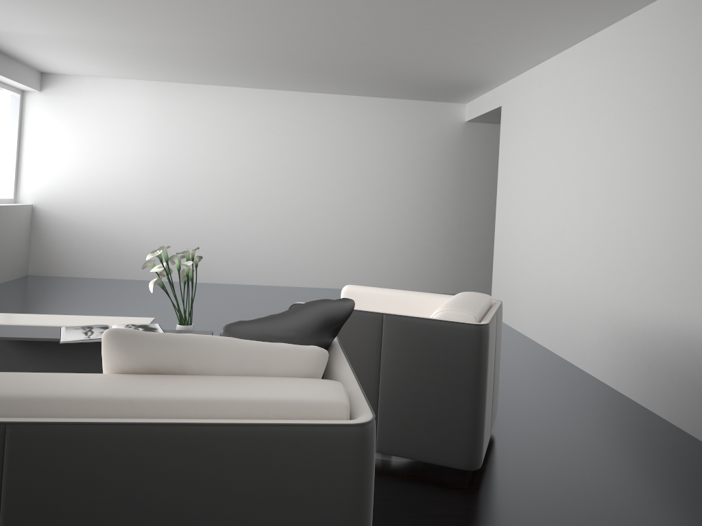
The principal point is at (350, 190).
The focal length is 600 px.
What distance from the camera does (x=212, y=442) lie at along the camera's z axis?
1.27 m

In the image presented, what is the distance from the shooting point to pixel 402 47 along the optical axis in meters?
5.26

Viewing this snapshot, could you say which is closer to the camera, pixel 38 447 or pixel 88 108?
pixel 38 447

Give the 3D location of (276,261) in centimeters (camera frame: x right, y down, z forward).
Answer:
(-95, 91, 770)

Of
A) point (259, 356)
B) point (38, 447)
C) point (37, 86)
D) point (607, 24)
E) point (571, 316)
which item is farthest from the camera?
point (37, 86)

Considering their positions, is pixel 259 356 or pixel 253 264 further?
pixel 253 264

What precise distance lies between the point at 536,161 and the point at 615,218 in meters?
1.48

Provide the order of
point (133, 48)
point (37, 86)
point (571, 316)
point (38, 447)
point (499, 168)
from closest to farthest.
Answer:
point (38, 447) → point (571, 316) → point (133, 48) → point (499, 168) → point (37, 86)

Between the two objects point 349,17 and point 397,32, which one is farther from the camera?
point 397,32

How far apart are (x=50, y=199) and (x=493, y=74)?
5479 millimetres

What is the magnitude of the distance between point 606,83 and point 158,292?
5.03m

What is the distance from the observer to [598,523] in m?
2.24

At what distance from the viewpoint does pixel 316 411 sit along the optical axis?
1.35 meters

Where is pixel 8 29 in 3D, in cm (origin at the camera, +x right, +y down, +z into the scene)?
(-308, -145, 542)

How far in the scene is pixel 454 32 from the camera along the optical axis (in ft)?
15.5

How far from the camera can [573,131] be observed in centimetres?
480

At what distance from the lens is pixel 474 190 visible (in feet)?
26.1

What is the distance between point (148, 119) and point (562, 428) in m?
6.09

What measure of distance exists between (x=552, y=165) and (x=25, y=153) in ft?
20.2

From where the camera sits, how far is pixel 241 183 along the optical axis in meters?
7.66

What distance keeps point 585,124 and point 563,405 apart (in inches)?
83.6

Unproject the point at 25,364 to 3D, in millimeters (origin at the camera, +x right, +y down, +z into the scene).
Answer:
(-1877, 1005, 3483)

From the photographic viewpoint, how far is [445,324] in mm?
2555
